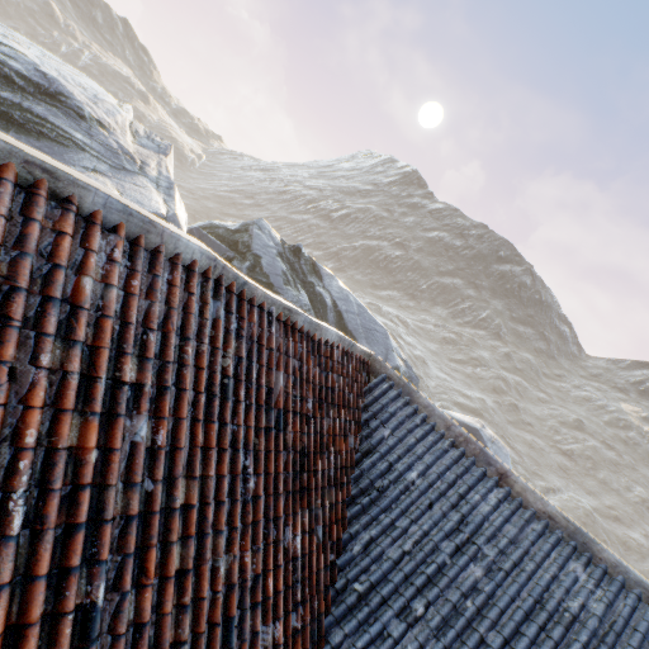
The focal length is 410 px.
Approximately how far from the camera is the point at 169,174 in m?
19.1

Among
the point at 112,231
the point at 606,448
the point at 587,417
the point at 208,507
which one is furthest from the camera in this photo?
the point at 587,417

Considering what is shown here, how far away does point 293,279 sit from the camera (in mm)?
21895

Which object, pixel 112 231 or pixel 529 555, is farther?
pixel 529 555

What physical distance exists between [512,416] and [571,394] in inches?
1079

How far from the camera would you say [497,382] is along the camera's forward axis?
213 feet

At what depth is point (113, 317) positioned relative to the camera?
2.68 meters

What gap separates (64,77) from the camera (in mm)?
17101

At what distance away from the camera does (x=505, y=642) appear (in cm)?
471

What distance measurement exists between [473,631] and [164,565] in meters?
3.91

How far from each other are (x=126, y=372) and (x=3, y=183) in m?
1.32

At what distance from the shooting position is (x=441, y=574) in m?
5.16

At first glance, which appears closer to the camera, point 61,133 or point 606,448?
point 61,133

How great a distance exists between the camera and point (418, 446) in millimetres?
6367

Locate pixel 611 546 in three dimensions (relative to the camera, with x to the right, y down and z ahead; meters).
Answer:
(27.81, 21.78, 41.76)

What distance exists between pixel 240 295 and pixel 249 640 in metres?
3.12

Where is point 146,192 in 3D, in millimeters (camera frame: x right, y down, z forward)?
(-7588, -5596, 16704)

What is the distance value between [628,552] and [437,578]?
51.8 meters

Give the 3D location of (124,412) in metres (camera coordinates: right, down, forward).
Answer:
(-1.36, 0.60, 2.65)

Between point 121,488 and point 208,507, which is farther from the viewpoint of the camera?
point 208,507

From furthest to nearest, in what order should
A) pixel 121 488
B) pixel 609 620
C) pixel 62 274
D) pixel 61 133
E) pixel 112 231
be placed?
pixel 61 133 > pixel 609 620 > pixel 112 231 > pixel 121 488 > pixel 62 274

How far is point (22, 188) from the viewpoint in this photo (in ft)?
7.52

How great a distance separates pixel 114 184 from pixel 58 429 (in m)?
16.1
